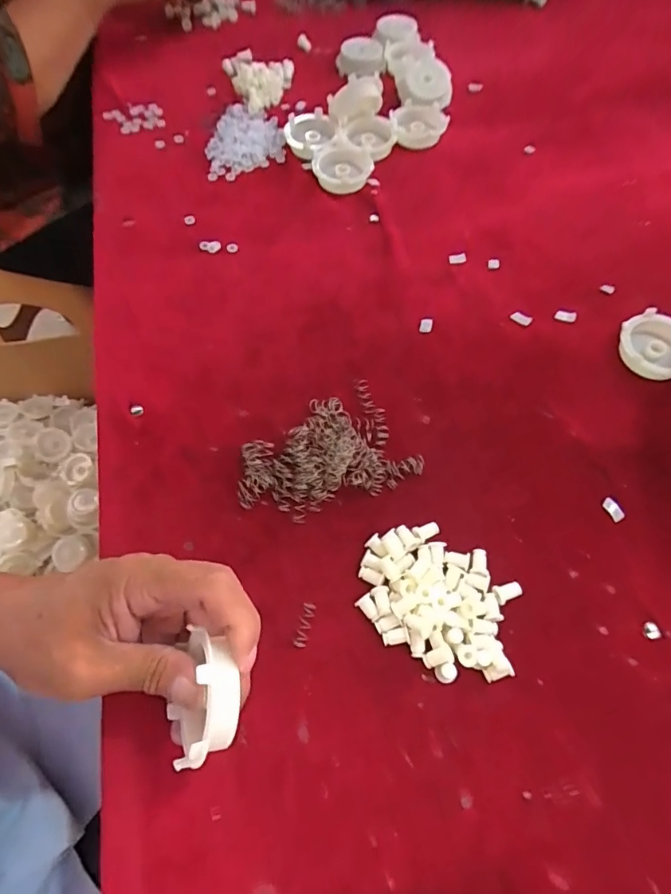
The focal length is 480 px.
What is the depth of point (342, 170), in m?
0.47
